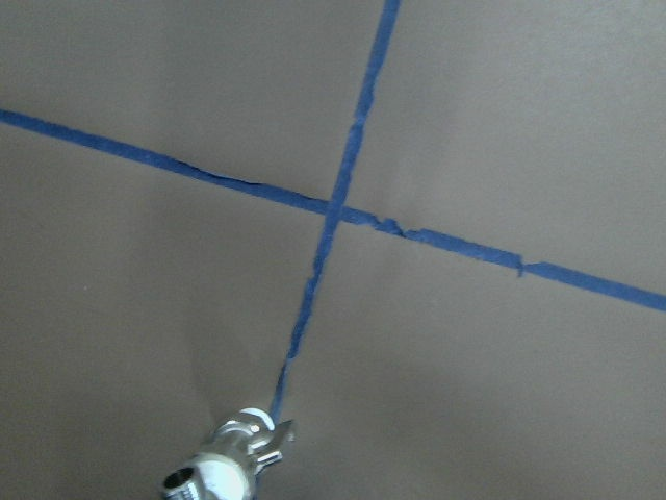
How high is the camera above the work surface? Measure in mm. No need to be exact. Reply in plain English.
The camera is at 320 mm.

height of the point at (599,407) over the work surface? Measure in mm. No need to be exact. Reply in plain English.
Its height is 0 mm.

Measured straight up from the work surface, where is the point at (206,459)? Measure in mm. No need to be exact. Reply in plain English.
Its height is 80 mm.

